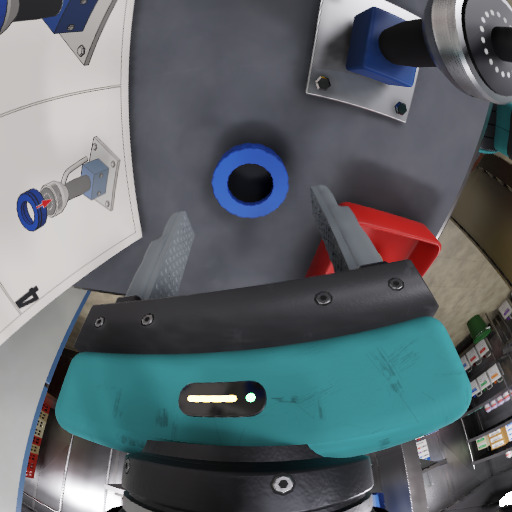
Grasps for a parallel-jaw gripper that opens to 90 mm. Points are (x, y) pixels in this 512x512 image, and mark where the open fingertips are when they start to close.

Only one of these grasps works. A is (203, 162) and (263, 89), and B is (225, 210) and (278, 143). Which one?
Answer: B

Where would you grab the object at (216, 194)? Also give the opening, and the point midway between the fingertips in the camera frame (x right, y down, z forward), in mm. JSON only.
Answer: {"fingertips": [[200, 178], [299, 179]], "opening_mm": 82, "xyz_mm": [-5, -63, 191]}

